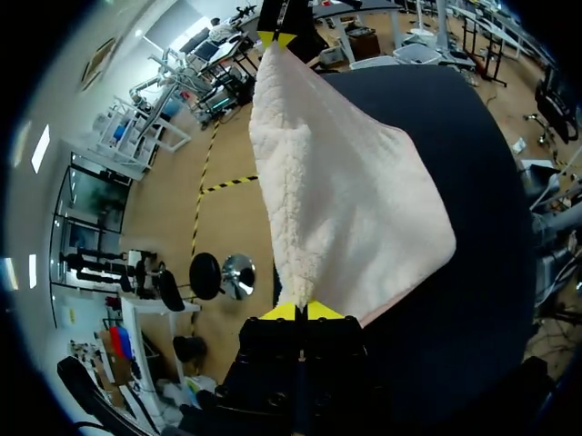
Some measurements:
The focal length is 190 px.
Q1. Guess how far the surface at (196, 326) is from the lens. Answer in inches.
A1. 56

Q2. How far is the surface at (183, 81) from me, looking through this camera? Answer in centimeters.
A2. 154

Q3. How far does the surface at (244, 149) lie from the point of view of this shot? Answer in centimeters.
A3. 163

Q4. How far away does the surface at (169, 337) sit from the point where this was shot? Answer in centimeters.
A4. 152

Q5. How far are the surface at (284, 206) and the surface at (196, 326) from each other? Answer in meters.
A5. 1.85

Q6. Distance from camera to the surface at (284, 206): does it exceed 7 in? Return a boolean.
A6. false

